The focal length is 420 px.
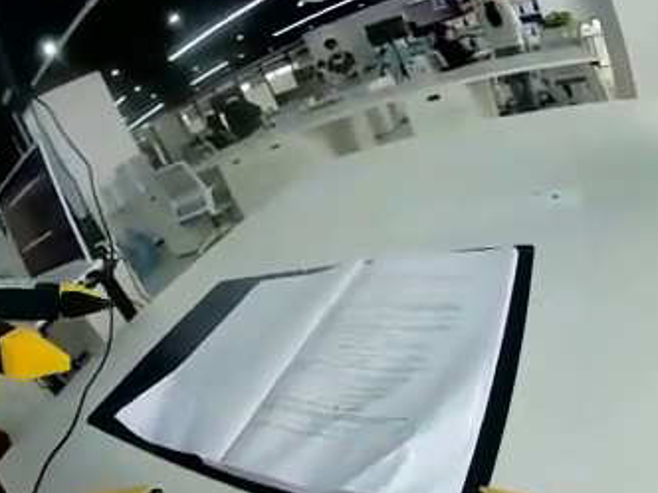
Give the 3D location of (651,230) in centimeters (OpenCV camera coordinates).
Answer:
(33.7, -3.3, 34.6)

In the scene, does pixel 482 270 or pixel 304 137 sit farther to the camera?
pixel 304 137

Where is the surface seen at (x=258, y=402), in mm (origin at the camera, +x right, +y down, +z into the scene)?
(-60, 133, 337)

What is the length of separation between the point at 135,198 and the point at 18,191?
3.414 m

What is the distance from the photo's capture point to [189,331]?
563mm

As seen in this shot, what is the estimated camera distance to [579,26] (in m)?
3.783

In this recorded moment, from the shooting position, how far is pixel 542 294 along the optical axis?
337 millimetres

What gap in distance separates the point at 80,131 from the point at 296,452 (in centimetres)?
487.9

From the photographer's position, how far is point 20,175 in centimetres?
63.4

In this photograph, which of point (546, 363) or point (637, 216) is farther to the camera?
point (637, 216)

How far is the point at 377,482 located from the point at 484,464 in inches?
2.61

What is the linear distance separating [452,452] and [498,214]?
0.360 m

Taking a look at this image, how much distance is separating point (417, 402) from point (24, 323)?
1.025ft

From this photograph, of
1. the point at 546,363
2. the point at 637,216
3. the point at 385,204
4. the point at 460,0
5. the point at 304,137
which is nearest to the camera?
the point at 546,363

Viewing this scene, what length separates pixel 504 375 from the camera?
0.891 ft

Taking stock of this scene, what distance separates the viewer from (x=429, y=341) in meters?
0.329

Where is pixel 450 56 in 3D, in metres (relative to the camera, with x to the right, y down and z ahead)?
(1.255, -2.005, 3.909)

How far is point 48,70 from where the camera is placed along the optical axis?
369.5 cm

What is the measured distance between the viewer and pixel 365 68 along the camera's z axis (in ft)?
17.479

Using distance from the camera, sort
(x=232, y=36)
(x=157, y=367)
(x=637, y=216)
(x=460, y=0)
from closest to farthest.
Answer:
1. (x=637, y=216)
2. (x=157, y=367)
3. (x=460, y=0)
4. (x=232, y=36)

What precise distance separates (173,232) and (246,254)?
10.503 ft

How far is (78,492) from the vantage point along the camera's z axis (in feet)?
1.052
